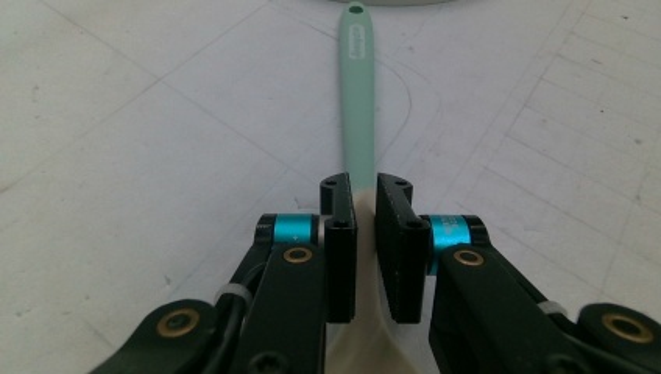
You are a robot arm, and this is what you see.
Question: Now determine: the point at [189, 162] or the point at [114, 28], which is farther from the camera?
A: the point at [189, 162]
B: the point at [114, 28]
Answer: B

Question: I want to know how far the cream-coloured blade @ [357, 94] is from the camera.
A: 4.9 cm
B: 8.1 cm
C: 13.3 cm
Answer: C

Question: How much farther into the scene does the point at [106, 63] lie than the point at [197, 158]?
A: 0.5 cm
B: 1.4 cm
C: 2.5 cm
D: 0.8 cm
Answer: C

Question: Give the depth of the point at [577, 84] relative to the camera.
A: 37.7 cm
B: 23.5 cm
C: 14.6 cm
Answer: C

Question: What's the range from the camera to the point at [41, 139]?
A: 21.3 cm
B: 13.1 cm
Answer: B

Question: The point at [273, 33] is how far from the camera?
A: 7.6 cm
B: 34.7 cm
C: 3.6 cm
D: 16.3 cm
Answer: D

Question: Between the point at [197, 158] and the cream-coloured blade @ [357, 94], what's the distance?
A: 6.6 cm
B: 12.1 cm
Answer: A

